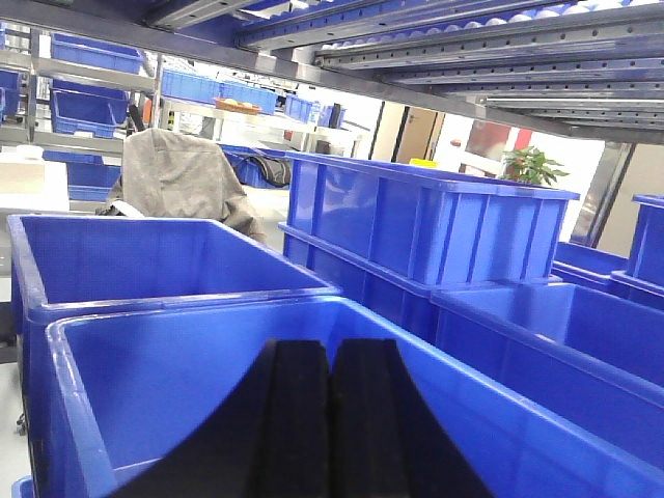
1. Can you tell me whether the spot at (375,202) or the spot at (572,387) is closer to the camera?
The spot at (572,387).
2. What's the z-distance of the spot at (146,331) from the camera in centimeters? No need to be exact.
47 centimeters.
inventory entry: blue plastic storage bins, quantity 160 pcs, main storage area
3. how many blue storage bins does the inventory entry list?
the entry lists 160 pcs.
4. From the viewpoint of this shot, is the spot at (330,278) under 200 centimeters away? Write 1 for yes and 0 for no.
1
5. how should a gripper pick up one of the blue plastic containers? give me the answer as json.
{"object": "blue plastic container", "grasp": "pinch the rim of a side wall", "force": "firm but not crushing", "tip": "keep it level and check that nothing is stacked on it before lifting"}
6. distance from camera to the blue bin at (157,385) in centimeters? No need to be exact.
49 centimeters.
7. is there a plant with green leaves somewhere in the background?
yes, there's a leafy green plant toward the right in the background.
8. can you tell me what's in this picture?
a dark gripper is pointed at a bunch of big blue plastic bins, with metal racks overhead, more blue bins on shelves at the back, and a grey cloth or jacket draped on something to the left.
